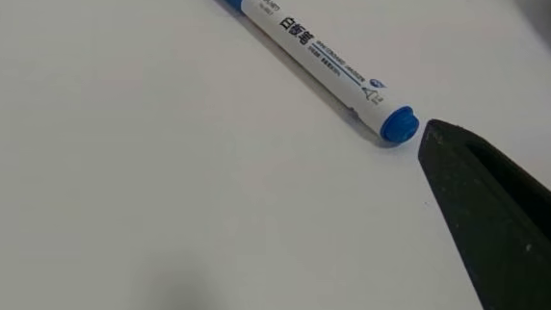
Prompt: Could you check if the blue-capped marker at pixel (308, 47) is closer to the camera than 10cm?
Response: Nope

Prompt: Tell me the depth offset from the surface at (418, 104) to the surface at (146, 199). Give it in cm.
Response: -6.5

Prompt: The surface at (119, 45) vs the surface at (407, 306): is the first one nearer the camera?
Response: Nope

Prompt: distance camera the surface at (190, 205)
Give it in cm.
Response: 22.3

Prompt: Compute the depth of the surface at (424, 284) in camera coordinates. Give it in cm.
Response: 21.8

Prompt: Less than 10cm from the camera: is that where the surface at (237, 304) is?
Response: Nope

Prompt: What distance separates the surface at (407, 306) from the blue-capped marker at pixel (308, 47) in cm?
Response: 12.1

